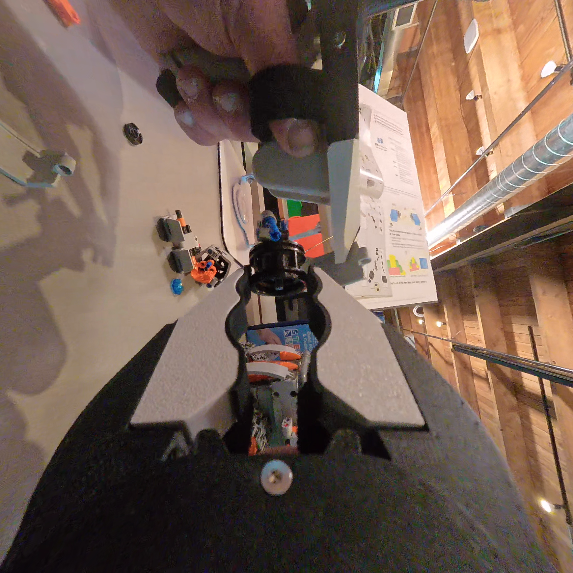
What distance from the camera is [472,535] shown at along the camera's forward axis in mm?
42

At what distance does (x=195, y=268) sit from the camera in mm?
281

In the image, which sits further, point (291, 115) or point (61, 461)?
point (291, 115)

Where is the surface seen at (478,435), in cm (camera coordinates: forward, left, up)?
(6.1, -4.4, -3.4)

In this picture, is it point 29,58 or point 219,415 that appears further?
point 29,58

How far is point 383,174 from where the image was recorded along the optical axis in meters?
0.530

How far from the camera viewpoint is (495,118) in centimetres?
325.6

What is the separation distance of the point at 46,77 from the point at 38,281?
123mm

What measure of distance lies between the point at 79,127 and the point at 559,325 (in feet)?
13.678

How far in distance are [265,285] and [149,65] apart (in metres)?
0.287

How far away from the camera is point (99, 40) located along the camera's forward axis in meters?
0.206

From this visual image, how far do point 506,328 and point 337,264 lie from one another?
5.104m

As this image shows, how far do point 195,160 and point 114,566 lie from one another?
14.93 inches

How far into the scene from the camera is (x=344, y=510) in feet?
0.146

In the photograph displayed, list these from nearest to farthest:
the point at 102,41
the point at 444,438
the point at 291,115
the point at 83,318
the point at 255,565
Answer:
the point at 255,565 < the point at 444,438 < the point at 291,115 < the point at 83,318 < the point at 102,41

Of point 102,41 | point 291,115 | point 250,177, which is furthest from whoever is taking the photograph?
point 250,177

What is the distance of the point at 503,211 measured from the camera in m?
3.517

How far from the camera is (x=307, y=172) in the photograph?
0.489ft

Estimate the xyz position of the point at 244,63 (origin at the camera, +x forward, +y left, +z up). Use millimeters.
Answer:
(142, 22, 116)

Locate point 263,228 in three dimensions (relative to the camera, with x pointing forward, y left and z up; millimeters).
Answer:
(137, 12, 30)

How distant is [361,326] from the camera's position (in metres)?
0.092

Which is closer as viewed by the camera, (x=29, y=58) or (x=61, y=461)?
(x=61, y=461)

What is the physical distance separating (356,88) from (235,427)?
23.2cm
